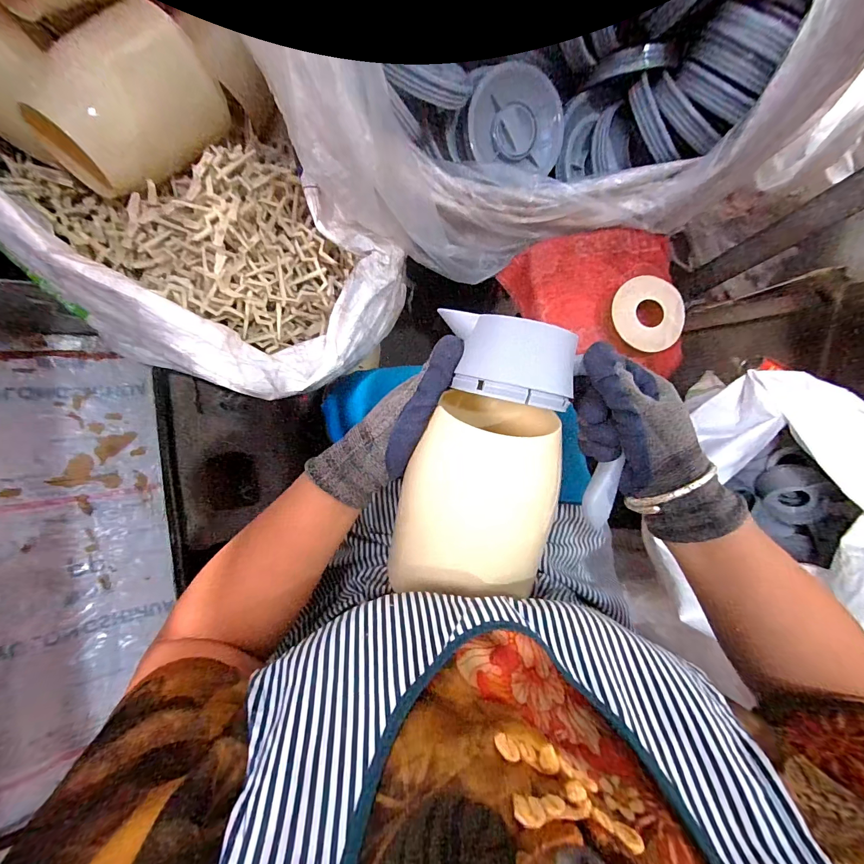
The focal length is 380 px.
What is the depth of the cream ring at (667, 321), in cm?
48.9
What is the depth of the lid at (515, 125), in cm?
49.9
